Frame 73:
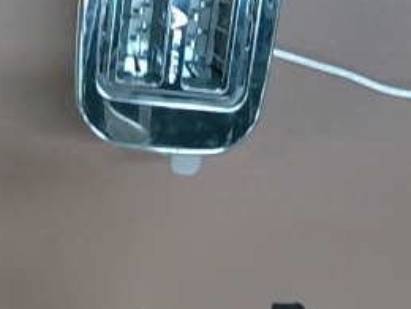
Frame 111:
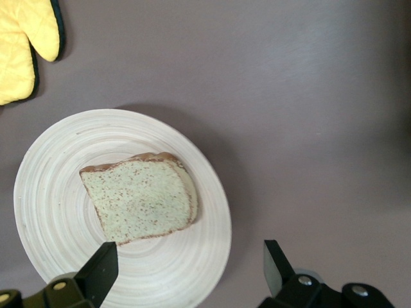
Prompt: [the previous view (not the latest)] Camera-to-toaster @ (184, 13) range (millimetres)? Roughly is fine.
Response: 468

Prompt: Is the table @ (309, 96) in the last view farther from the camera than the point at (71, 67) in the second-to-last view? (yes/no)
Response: No

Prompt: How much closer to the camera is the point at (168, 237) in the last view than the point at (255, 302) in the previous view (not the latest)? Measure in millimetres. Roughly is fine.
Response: 403

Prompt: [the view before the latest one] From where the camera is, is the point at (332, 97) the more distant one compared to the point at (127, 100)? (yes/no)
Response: Yes

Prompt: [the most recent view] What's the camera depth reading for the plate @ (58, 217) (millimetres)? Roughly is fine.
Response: 355

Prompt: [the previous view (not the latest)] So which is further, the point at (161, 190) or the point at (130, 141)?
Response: point at (161, 190)

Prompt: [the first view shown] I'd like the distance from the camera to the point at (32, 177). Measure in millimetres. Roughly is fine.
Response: 672

